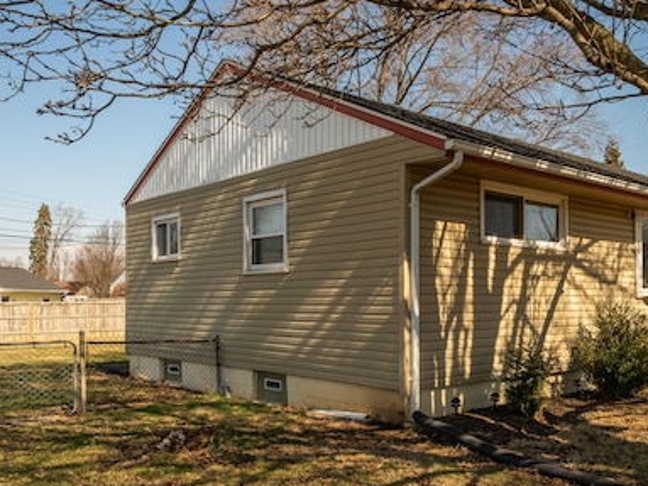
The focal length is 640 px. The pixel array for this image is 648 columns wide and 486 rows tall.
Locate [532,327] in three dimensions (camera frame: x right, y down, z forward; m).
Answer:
(2.95, 1.19, 8.78)

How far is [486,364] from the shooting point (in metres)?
8.16

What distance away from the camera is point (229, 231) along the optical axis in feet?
34.9

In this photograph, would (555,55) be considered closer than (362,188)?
Yes

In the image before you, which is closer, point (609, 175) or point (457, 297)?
point (457, 297)

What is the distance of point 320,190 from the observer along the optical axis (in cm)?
883

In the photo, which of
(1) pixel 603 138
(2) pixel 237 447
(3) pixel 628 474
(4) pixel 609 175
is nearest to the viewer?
(3) pixel 628 474

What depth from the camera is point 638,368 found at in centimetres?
848

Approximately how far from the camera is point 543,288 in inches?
352

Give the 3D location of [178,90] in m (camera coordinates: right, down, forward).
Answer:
(-1.05, -1.11, 4.99)

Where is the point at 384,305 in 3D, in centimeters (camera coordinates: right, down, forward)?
(74, 75, 766)

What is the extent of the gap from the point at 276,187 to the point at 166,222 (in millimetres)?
3662

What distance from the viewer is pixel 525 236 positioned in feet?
28.7

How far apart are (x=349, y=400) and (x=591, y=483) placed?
3.81m

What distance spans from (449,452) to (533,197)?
4220 millimetres

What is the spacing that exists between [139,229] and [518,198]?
778cm

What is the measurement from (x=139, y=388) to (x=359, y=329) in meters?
5.26

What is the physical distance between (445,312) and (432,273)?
0.54m

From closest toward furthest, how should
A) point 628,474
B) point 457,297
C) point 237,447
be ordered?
point 628,474 → point 237,447 → point 457,297

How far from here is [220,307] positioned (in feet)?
35.0

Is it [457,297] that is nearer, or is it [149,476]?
[149,476]

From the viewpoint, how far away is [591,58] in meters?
4.09

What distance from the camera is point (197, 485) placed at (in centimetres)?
540
